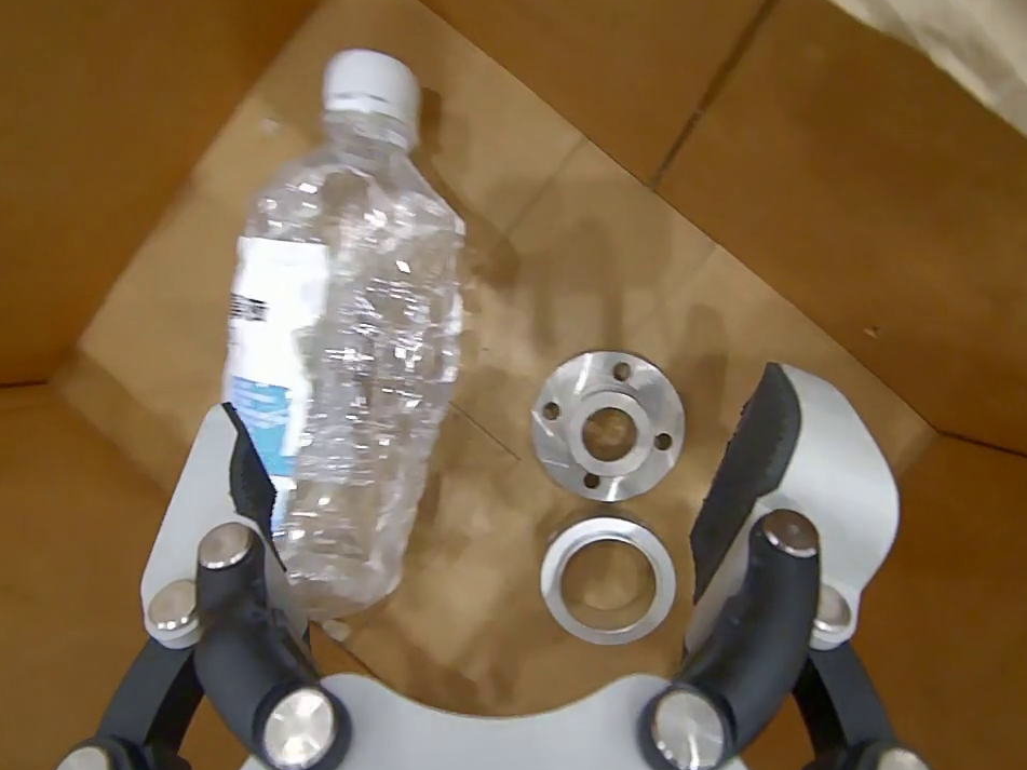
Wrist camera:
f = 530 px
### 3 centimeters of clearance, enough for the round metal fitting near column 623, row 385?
no

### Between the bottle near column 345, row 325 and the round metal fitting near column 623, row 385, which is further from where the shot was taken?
The farther one is the round metal fitting.

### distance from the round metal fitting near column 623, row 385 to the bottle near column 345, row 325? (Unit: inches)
It comes to 4.0 inches.

